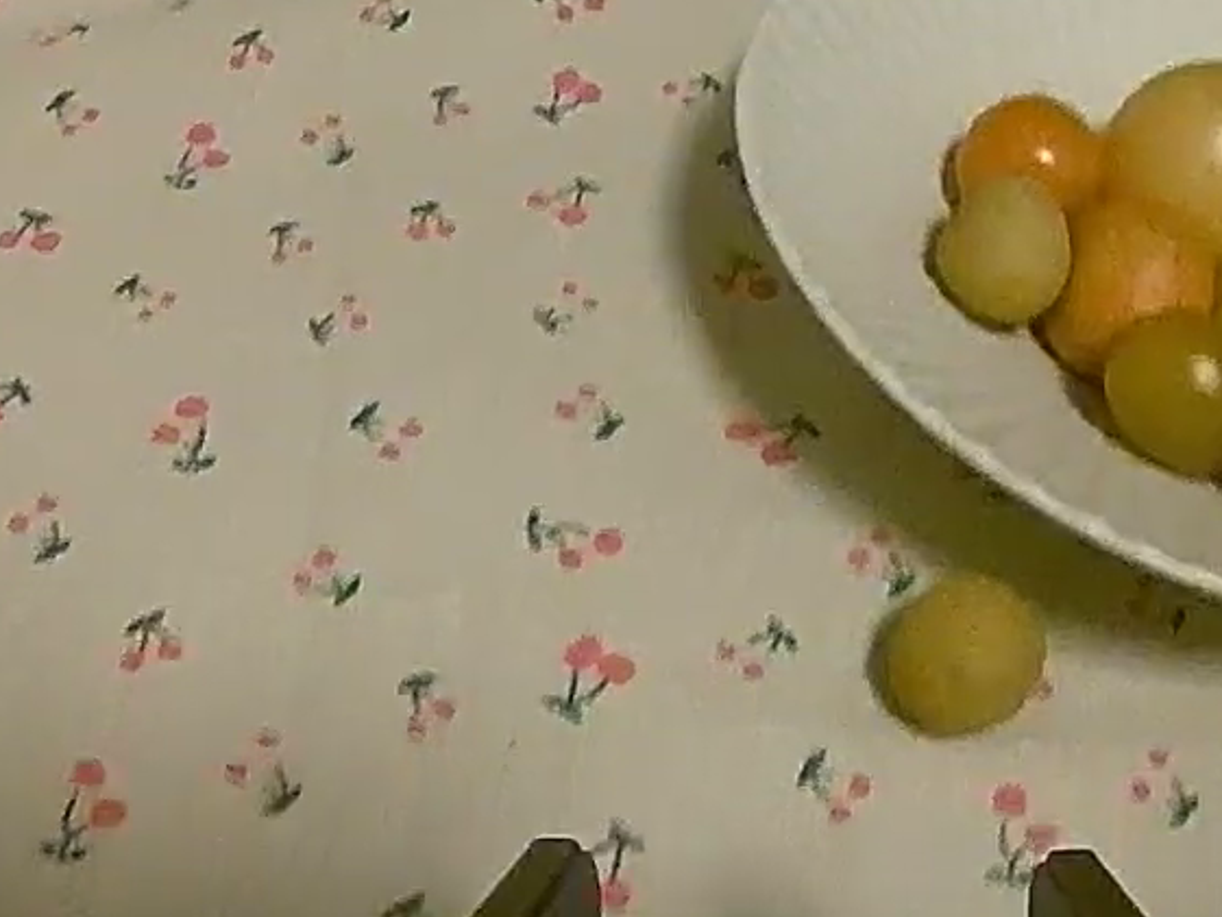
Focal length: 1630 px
Switching this landscape shot to portrait by rotating it 90 degrees to the right, is the small greenish-yellow round fruit @ [963, 650] below or above the pale yellow fruit @ [1205, 147]?
Above

To slide the pale yellow fruit @ [1205, 147] toward the small greenish-yellow round fruit @ [963, 650], which way do I push it, left or right, from the camera's view?
Left

If a hook dragged the cherry-print cloth @ [103, 451] horizontally until it lined up with the picture's centre, would it move left or right?
Right

